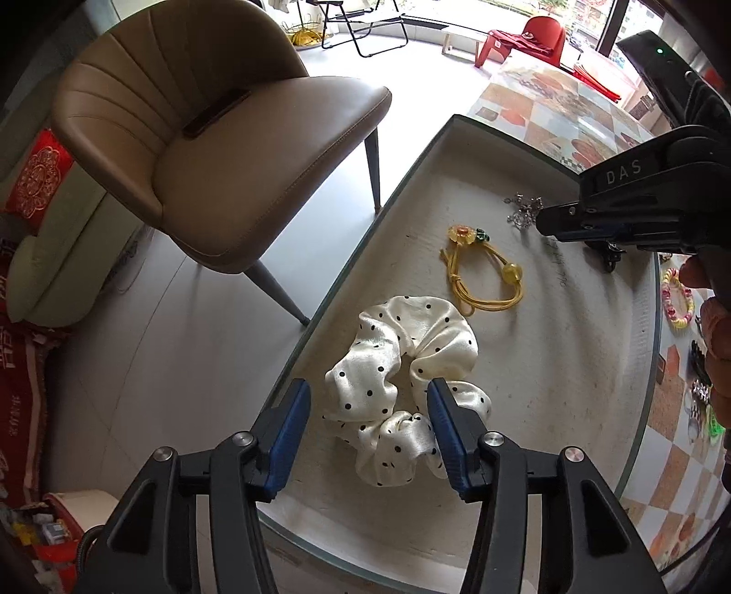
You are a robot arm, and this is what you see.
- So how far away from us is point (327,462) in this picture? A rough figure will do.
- Approx. 14 cm
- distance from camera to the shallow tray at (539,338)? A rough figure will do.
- Approx. 15 cm
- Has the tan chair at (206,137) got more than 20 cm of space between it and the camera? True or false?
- True
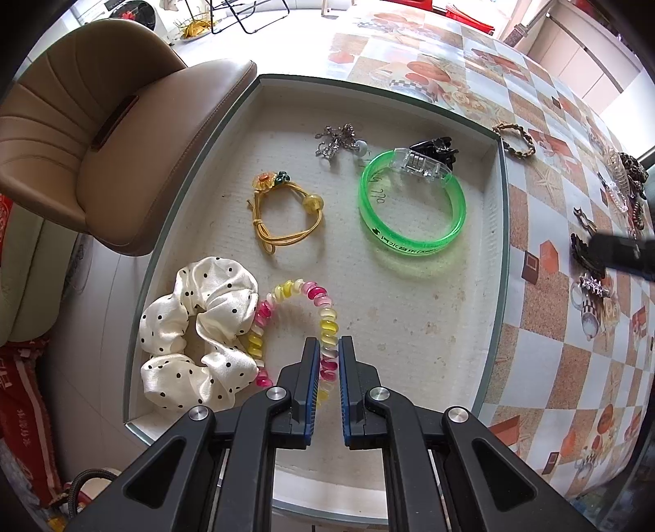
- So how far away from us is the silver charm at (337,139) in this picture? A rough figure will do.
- Approx. 18 cm
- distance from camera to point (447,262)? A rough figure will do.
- Approx. 16 cm
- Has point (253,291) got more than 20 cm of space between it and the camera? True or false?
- False
